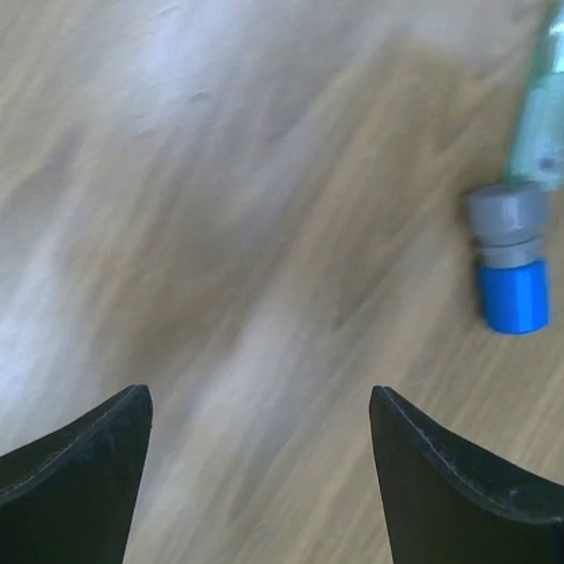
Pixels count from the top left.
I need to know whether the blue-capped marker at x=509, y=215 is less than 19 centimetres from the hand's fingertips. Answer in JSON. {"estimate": true}
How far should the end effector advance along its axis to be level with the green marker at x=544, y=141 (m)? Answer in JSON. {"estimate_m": 0.132}
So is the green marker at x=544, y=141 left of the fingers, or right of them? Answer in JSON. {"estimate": "right"}
